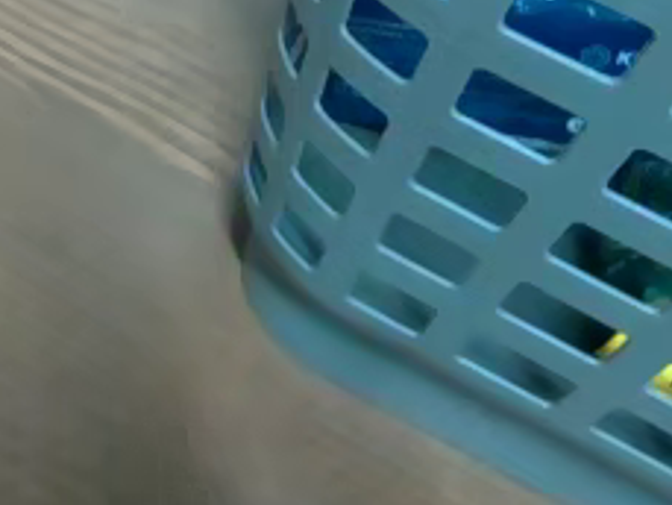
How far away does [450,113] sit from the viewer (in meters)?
0.209

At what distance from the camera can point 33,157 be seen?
1.005ft

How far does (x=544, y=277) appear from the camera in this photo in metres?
0.235

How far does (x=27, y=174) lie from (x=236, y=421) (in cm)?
10.6

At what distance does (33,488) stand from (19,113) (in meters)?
0.140

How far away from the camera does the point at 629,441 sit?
0.277m

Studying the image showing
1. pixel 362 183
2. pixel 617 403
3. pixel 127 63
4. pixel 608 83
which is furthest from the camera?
pixel 127 63

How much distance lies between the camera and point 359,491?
27.4 cm

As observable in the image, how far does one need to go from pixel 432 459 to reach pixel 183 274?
9.1 centimetres

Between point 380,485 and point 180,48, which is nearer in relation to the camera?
point 380,485

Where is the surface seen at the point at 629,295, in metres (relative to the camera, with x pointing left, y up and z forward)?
(-0.064, -0.009, 0.234)

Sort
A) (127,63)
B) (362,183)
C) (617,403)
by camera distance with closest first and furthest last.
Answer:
(362,183) < (617,403) < (127,63)

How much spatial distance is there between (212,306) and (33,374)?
0.062 metres

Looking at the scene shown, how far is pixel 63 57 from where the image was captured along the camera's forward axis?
1.126 feet

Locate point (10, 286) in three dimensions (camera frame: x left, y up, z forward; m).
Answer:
(0.096, -0.011, 0.270)

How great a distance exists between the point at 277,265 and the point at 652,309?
0.102 meters

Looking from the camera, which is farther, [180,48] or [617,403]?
[180,48]

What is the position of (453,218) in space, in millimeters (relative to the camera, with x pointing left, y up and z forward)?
(-26, 8, 231)

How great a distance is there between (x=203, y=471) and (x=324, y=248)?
0.068 meters

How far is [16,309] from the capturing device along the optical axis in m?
0.266

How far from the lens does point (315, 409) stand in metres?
0.286

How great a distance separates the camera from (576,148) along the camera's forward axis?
0.206m

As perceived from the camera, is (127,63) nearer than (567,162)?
No
